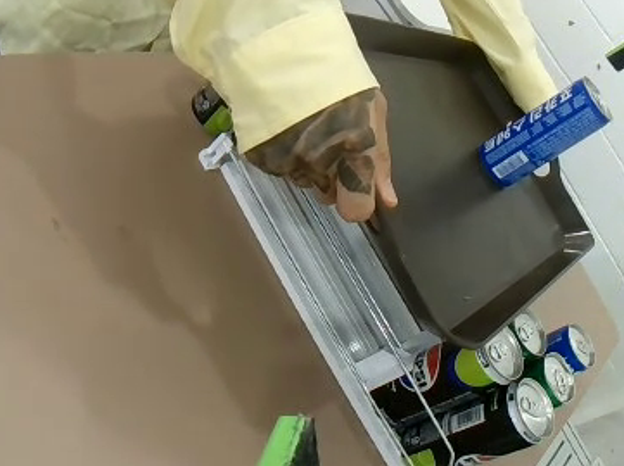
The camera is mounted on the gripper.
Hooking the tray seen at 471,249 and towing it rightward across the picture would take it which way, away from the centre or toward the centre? away from the centre
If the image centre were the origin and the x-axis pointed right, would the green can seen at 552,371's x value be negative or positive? positive
